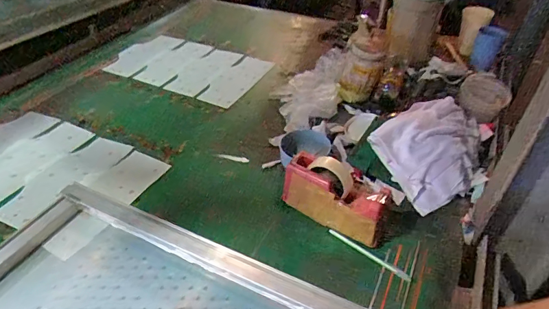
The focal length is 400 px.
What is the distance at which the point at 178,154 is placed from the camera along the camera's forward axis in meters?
0.909

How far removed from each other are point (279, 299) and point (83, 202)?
1.388 feet

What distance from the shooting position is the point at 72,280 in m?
0.656

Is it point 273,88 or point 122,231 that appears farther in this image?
point 273,88

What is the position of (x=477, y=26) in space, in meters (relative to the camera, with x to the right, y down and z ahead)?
(0.623, -0.392, 1.216)

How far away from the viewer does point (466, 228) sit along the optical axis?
741 mm

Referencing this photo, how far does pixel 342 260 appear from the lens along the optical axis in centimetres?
72.1

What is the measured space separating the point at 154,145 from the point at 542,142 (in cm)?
76.0

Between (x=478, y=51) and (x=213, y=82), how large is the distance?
0.759 m

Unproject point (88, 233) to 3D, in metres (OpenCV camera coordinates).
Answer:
(-0.343, 0.145, 0.733)

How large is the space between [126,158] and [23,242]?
0.268 m

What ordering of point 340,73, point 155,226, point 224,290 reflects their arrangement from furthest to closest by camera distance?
point 340,73
point 155,226
point 224,290

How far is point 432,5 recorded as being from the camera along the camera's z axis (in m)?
1.034

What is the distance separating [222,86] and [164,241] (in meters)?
0.523

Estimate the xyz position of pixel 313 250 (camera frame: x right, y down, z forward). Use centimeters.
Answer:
(7.5, 18.3, 75.4)

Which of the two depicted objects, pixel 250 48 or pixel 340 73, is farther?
pixel 250 48

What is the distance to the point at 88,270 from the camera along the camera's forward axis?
67.2 centimetres

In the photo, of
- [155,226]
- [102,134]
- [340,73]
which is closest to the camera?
[155,226]

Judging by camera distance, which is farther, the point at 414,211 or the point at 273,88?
the point at 273,88

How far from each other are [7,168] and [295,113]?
65.2 cm

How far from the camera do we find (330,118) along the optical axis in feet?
3.218

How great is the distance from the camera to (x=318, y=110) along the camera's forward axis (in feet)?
3.189

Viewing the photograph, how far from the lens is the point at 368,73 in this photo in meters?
0.993
